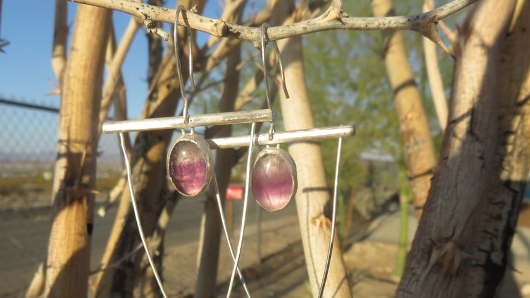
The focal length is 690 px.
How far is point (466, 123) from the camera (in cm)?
18.0
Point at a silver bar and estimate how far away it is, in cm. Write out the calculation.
Pixel: (191, 122)
Edges: (102, 128), (271, 115)
Span in the image = sqrt((271 - 102)**2 + (128 - 115)**2) = 169 px
Actual span ~ 3.3 cm
Distance = focal length * actual span / span in the image = 690 * 3.3 / 169 = 13.5 cm
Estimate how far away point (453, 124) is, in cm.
18.3
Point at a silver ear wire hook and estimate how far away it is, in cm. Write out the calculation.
Pixel: (179, 61)
Edges: (180, 5), (186, 124)
Span in the image = sqrt((186 - 180)**2 + (124 - 5)**2) = 119 px
Actual span ~ 2.3 cm
Distance = focal length * actual span / span in the image = 690 * 2.3 / 119 = 13.3 cm
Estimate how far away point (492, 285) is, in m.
0.193
